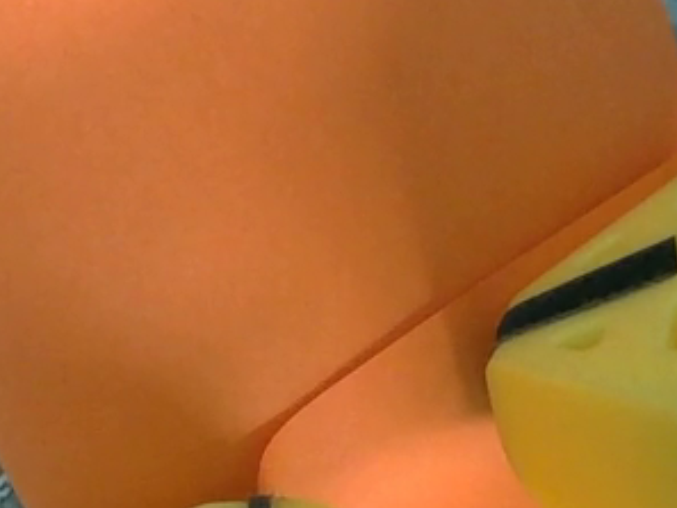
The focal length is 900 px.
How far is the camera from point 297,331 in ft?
0.320

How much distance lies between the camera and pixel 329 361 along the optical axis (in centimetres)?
9.9

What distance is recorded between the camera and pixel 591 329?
0.289 ft

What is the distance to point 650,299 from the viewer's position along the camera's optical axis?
0.086 meters

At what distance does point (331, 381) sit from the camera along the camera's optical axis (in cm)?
9.9

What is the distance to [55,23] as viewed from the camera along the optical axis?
86mm

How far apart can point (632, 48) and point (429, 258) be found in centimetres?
3.8

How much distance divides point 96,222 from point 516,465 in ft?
0.168

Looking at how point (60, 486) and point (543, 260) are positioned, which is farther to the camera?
point (543, 260)

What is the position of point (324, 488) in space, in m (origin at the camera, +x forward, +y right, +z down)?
(0.099, -0.002, 0.025)

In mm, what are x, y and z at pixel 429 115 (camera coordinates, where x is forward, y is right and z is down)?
(103, 10, -16)

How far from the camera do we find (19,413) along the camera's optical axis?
86mm

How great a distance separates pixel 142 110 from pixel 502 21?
44 millimetres

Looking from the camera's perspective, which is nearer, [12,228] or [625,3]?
[12,228]

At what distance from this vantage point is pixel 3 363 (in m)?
0.085

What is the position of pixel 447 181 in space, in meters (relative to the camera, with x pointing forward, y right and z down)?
(0.104, 0.012, -0.008)

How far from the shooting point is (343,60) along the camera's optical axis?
0.098 metres

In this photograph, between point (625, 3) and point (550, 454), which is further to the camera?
point (625, 3)

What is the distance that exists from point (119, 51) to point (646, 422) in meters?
0.059
